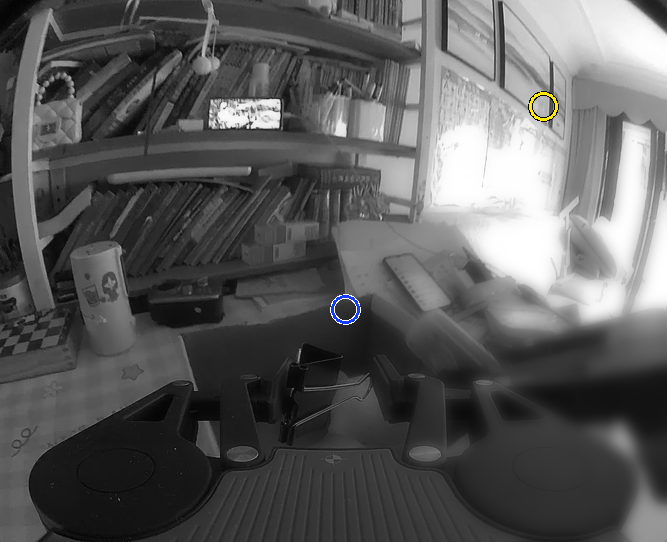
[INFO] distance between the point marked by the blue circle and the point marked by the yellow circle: 102.5 inches
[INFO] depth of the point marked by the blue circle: 14.5 inches
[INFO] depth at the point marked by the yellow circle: 69.2 inches
